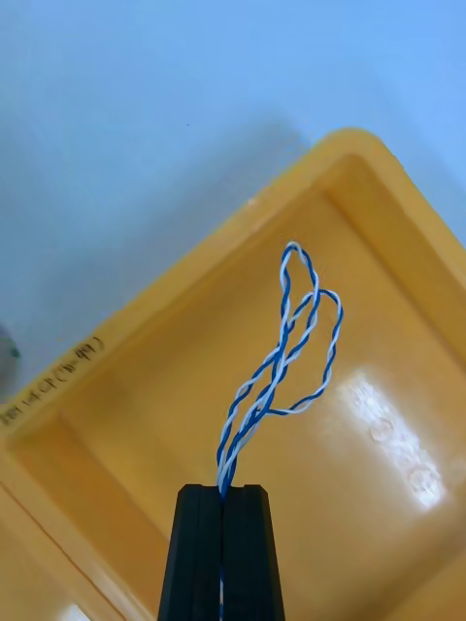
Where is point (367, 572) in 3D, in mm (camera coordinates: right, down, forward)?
(116, 214, 308)

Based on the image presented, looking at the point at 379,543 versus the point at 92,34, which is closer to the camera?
the point at 92,34

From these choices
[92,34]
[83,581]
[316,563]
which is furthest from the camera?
[316,563]

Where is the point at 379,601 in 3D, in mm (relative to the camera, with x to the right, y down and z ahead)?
(126, 238, 309)

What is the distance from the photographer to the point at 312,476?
302 millimetres

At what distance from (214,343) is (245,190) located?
119 millimetres

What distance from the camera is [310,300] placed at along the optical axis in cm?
29.5

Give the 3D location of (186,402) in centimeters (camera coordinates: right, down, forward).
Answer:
(-2.9, 7.1, 29.6)

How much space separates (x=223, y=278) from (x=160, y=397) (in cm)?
10.3

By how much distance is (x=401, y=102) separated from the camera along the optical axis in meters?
0.293

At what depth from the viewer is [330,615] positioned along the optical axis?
1.011 feet

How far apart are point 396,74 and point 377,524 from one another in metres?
0.355

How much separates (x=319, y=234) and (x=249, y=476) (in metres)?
0.197

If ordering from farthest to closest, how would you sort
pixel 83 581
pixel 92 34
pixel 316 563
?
pixel 316 563 → pixel 92 34 → pixel 83 581

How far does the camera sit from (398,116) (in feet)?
0.962

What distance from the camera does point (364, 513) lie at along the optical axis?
30.5cm

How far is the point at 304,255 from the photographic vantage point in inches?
11.55

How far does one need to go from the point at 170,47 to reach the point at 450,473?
39.9 cm

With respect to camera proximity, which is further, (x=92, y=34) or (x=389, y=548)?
(x=389, y=548)

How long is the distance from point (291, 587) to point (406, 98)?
397 millimetres

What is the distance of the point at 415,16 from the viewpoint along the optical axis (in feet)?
0.951

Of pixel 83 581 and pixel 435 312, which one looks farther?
pixel 435 312

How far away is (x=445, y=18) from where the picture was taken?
291 millimetres
